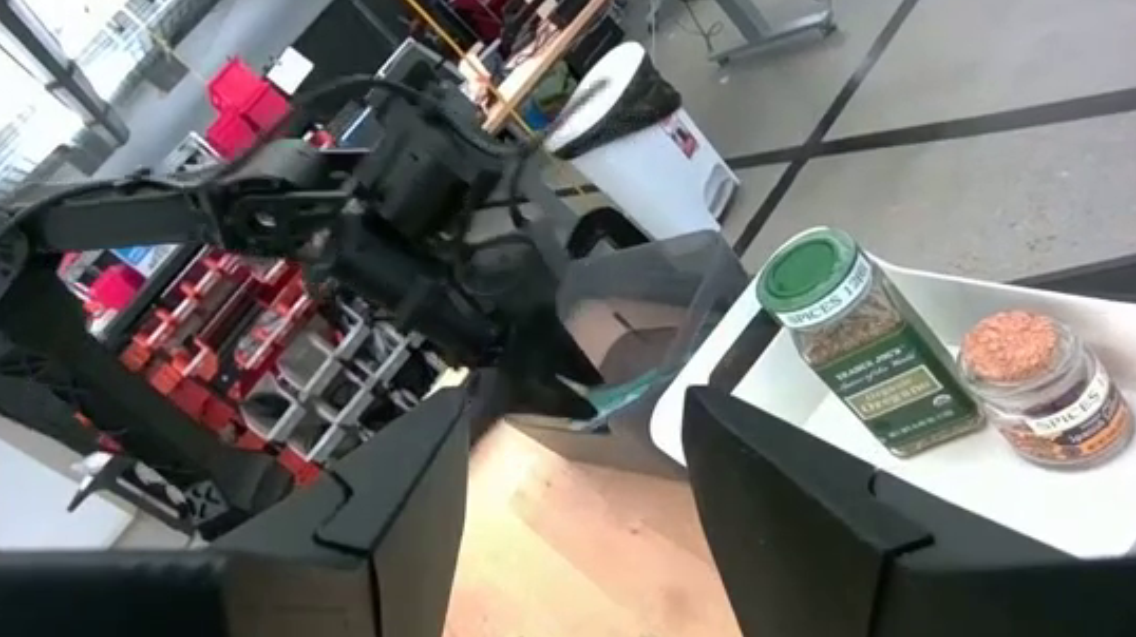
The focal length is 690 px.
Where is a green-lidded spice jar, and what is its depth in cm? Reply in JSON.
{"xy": [868, 344], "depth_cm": 27.5}
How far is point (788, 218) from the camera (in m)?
2.027
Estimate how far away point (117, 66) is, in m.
4.092
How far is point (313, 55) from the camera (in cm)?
460.3
